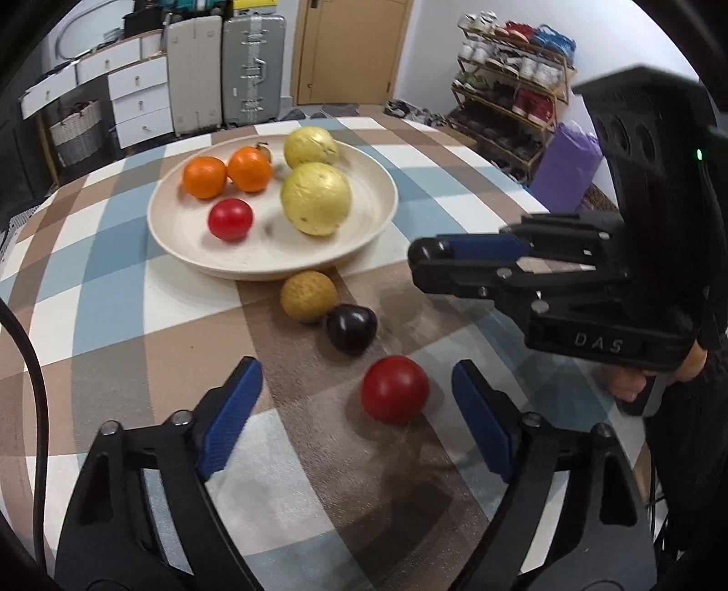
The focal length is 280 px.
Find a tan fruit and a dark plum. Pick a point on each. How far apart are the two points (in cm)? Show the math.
Tan fruit: pixel (307, 296), depth ≈ 16.3 cm
Dark plum: pixel (351, 329), depth ≈ 15.9 cm
Difference across the image ≈ 3.2 cm
Depth difference = 16.3 - 15.9 = 0.4 cm
Total distance = √(difference across the image² + depth difference²) = √(3.2² + 0.4²) = 3.2 cm
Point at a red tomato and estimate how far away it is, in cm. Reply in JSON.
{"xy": [394, 389], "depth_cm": 13.2}
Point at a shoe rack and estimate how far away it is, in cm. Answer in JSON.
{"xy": [513, 96], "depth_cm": 125.5}
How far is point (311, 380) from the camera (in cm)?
15.7
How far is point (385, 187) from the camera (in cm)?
26.1
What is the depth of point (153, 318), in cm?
16.1
